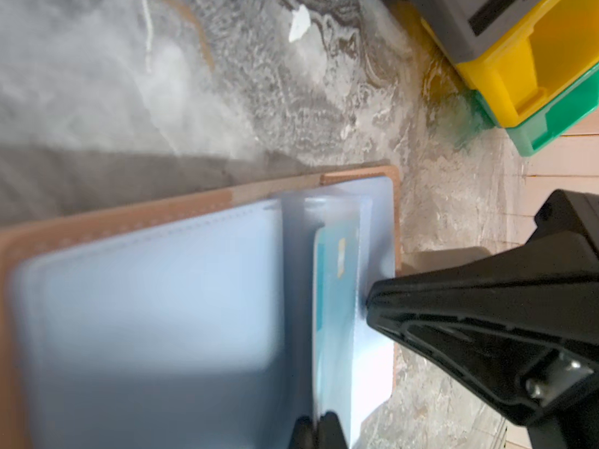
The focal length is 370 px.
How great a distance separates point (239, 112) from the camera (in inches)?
3.70

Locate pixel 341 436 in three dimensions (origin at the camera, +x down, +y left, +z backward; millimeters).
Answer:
(45, -10, -83)

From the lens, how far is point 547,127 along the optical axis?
0.326 metres

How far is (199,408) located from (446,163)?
208 mm

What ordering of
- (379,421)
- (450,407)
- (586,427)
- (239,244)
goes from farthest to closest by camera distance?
1. (450,407)
2. (379,421)
3. (586,427)
4. (239,244)

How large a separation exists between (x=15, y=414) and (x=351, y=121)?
4.72 inches

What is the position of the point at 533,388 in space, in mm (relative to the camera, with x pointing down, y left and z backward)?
(57, -88, -134)

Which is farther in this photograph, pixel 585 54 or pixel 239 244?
pixel 585 54

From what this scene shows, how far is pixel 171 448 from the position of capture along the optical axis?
7.5cm

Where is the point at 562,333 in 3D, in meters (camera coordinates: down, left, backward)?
(0.032, -0.082, -0.111)

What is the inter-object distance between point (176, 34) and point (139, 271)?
1.83 inches

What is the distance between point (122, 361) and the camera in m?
0.066

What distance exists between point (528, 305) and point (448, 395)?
0.204 m

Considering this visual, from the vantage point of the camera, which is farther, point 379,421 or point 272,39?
point 379,421

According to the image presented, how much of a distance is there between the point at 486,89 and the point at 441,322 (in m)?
0.118

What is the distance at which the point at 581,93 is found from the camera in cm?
31.2

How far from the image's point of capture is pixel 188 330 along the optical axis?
76mm

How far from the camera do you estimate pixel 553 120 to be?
32.3cm

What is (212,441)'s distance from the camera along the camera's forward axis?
0.082 metres

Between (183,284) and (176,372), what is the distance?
0.054ft

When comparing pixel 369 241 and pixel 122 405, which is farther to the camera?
pixel 369 241

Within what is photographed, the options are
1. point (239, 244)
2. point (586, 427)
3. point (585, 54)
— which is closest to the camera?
point (239, 244)

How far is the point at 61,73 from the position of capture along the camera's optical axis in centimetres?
6.3
